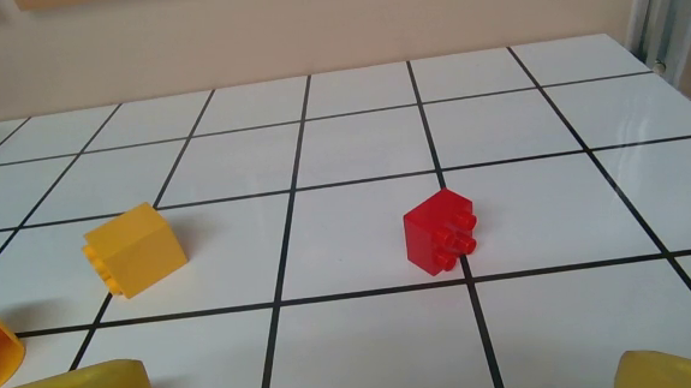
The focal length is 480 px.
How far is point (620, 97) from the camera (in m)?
0.36
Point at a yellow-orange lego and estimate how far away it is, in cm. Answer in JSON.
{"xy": [4, 348], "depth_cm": 23.4}
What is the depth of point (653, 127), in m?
0.33
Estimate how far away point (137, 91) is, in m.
0.48
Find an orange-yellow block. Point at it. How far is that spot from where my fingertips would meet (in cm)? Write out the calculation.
Where the fingertips would meet: at (379, 382), depth ≈ 9.3 cm
Orange-yellow block: at (132, 250), depth ≈ 25.4 cm
Forward = object depth - fingertip depth = 25.4 - 9.3 = 16.1 cm
Right of the fingertips ≈ -12.9 cm
Down from the fingertips ≈ -1.1 cm
Total distance = √(forward² + right² + down²) = √(16.1² + (-12.9)² + (-1.1)²) = 20.7 cm
